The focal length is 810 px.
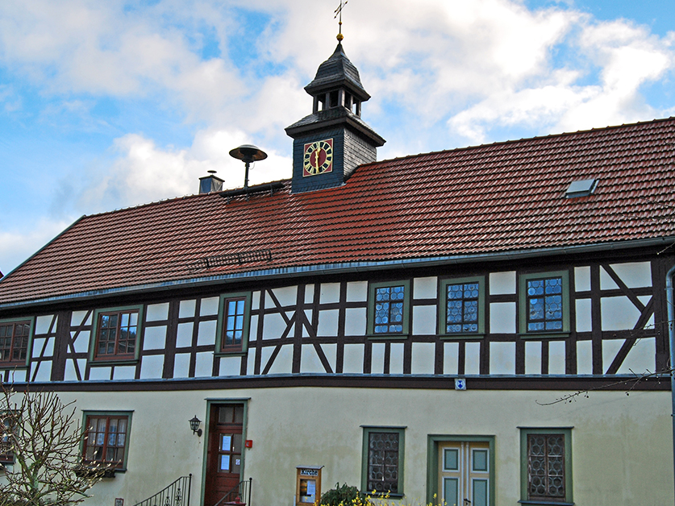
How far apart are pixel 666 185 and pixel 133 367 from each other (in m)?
12.9

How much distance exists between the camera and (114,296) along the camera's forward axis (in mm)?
20802

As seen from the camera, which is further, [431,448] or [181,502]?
[181,502]

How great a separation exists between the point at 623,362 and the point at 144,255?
13.0 meters

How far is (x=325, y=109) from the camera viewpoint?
905 inches

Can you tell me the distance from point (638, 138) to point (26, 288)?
54.8ft

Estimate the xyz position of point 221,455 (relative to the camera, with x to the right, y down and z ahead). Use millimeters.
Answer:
(-2617, 4571, 18155)

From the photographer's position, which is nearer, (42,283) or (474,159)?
(474,159)

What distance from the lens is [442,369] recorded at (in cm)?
1556

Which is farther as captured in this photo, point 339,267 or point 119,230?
point 119,230

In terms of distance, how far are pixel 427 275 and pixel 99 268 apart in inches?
403

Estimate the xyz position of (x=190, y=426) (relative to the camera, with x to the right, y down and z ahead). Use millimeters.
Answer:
(-3365, 3984, 18471)

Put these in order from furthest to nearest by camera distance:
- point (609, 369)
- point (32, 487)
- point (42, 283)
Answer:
point (42, 283) > point (609, 369) > point (32, 487)

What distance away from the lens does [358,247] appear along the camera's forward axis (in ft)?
56.9

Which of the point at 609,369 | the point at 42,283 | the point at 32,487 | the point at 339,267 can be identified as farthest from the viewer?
the point at 42,283

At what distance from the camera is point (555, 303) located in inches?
584

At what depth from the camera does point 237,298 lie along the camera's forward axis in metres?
18.7

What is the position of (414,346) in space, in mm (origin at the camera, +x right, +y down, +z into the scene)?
(1517, 1860, 15965)

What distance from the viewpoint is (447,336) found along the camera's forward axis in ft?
51.2

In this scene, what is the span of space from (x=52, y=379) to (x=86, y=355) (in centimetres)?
140

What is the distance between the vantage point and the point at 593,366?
1415 cm

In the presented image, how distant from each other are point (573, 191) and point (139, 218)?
1356 cm

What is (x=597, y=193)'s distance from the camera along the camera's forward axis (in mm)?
15917
